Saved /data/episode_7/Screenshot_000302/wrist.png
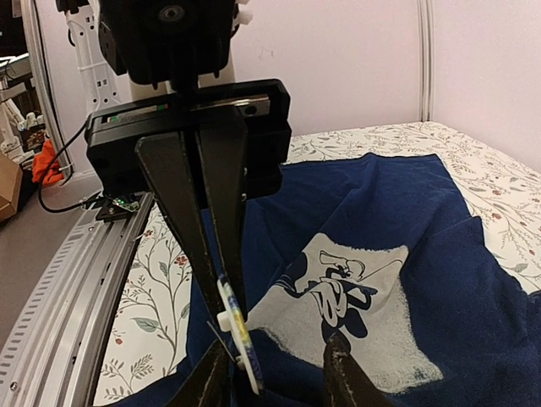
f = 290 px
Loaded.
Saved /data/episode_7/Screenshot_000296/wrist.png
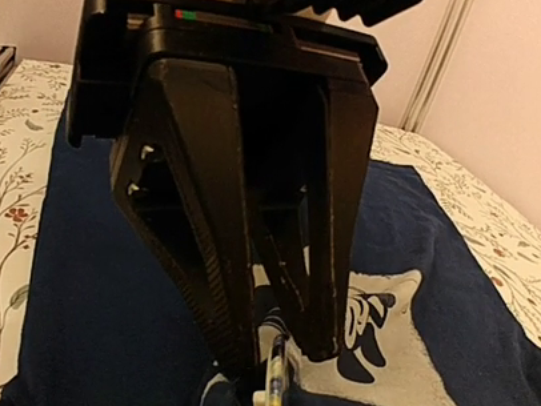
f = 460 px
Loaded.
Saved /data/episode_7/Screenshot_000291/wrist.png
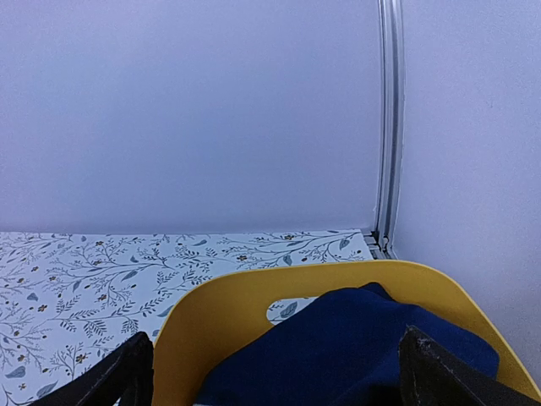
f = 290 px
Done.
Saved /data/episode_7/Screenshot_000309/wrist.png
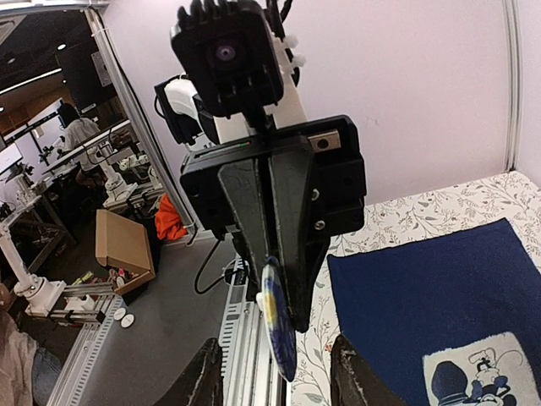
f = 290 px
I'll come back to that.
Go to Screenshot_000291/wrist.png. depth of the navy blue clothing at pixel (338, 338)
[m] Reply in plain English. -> 0.171 m or so.
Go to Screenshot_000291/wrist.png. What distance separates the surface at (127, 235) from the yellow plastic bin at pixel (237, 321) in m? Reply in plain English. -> About 0.401 m.
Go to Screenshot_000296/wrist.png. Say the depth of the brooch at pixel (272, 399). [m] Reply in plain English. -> The camera is 0.089 m from the brooch at pixel (272, 399).
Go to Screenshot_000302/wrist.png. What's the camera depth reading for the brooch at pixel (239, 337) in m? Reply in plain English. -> It's 0.078 m away.
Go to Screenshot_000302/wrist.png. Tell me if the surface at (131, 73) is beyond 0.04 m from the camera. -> yes
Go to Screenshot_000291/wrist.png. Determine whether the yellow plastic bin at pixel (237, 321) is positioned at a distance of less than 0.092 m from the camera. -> no
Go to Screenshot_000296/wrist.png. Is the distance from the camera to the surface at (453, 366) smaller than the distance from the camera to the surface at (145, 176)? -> no
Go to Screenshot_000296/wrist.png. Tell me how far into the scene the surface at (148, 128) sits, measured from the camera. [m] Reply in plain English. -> Around 0.118 m.
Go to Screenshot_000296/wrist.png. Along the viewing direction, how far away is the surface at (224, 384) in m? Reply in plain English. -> It's about 0.199 m away.
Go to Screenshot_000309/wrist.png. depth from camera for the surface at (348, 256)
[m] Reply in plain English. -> Maybe 0.612 m.
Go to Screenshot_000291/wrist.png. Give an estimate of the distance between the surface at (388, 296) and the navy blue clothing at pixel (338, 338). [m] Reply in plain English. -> ~0.062 m
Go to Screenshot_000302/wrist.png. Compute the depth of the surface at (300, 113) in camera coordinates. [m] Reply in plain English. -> Close to 0.711 m.
